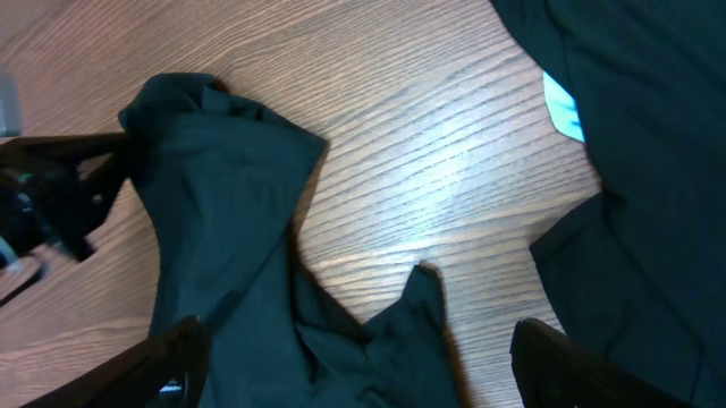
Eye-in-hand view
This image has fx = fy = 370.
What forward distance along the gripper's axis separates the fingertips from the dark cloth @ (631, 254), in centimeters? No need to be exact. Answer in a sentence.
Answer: Ignoring sideways offset, the dark cloth @ (631, 254) is ahead of the fingertips along the approach axis by 14 cm.
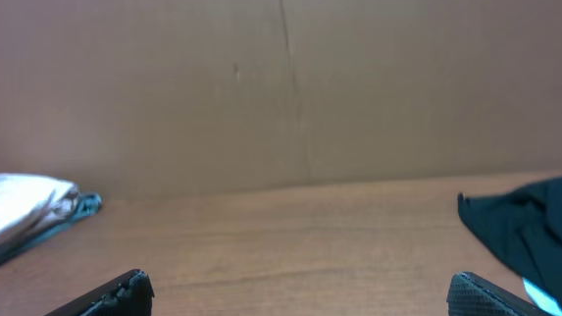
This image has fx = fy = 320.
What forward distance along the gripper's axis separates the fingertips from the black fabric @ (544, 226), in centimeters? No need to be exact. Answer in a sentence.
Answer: Ignoring sideways offset, the black fabric @ (544, 226) is ahead of the fingertips along the approach axis by 26 cm.
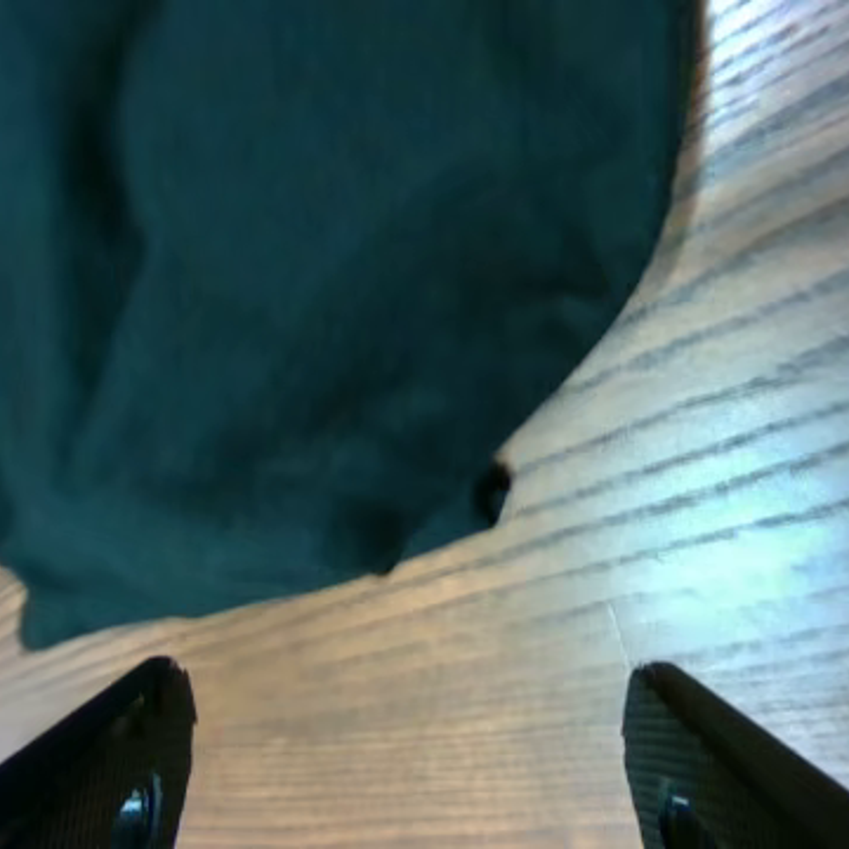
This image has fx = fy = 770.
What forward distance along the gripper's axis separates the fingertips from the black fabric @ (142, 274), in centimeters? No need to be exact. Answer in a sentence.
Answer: Ignoring sideways offset, the black fabric @ (142, 274) is ahead of the fingertips along the approach axis by 9 cm.
